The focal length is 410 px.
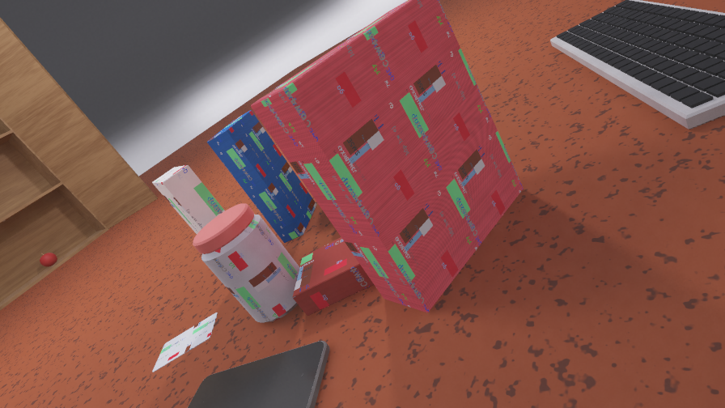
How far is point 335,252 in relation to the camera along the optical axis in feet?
1.467

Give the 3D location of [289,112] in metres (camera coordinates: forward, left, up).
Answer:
(0.273, 0.048, 0.061)

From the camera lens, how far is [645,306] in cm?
24.4

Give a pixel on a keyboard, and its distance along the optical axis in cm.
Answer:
(657, 56), 45.4 cm

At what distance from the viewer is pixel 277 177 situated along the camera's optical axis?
616 mm

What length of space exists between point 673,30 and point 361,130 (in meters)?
0.446

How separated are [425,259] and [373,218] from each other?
2.46 inches

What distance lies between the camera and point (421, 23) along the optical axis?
32.8cm

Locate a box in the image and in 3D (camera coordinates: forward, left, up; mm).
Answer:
(264, 176), at (588, 139, 40)

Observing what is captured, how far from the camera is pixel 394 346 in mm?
326

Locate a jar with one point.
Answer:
(249, 262)

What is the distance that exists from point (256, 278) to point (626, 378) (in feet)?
1.067

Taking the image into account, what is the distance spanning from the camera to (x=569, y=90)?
1.782ft

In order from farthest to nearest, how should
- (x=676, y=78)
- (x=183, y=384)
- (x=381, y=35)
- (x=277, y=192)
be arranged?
(x=277, y=192)
(x=183, y=384)
(x=676, y=78)
(x=381, y=35)

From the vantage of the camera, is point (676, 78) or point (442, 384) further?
point (676, 78)

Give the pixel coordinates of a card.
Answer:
[186,342]

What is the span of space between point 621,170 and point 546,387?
8.47 inches

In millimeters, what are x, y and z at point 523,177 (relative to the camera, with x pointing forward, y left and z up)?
(429, -167, 27)

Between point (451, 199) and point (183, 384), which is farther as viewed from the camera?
point (183, 384)

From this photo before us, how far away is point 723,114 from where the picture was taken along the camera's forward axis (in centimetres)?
34.2

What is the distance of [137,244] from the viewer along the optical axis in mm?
1265
